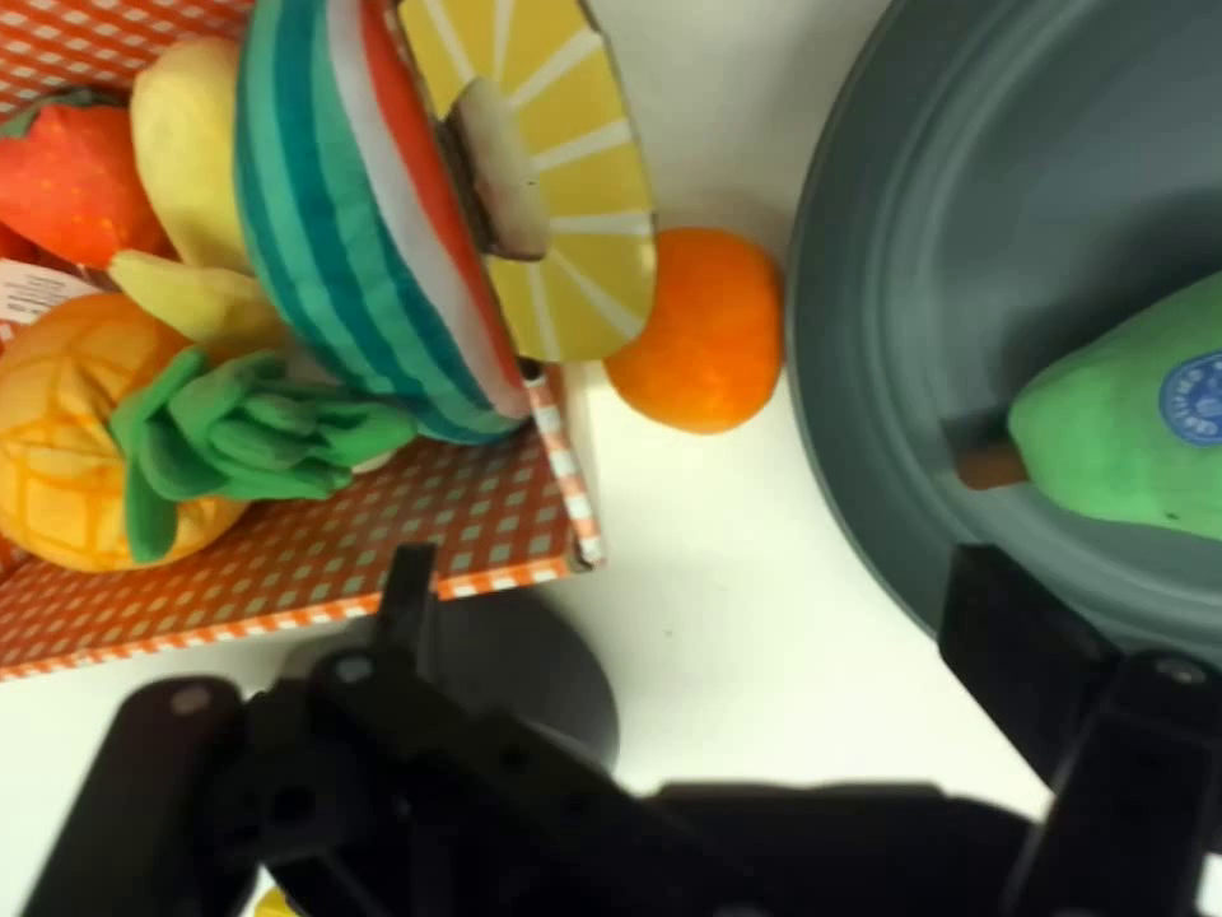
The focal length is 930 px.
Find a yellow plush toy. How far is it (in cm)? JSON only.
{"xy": [94, 352], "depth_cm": 26.7}
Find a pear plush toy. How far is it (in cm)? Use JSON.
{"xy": [1157, 424], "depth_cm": 20.6}
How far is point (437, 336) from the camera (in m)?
0.199
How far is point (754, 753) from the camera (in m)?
0.333
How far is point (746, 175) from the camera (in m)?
0.262
